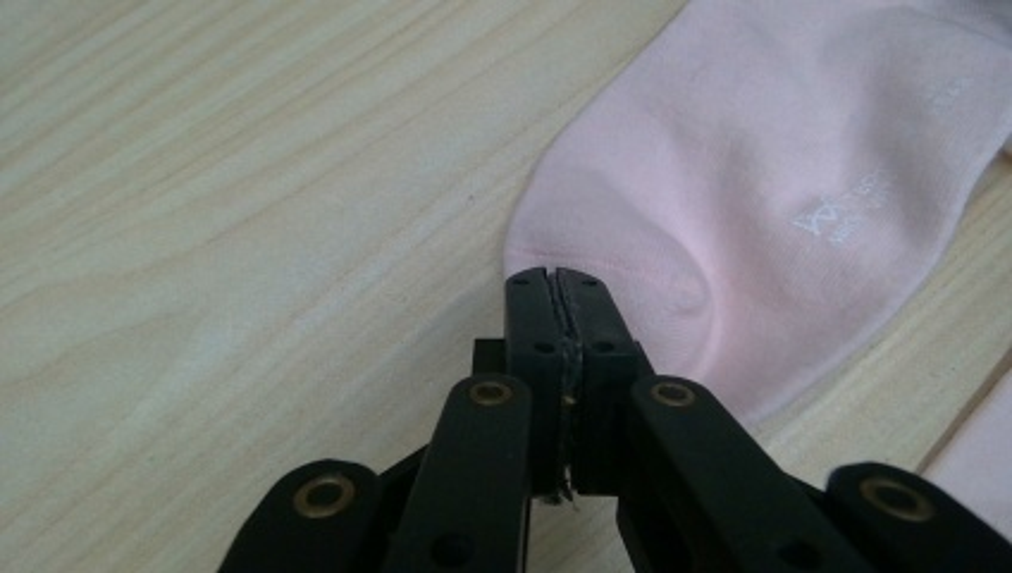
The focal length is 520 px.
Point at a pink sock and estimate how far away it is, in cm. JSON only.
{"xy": [753, 182], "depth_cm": 12.1}
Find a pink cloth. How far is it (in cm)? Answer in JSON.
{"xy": [972, 469], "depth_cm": 10.9}
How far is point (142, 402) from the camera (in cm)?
11.2
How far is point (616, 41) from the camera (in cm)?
13.4
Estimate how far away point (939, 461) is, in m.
0.11
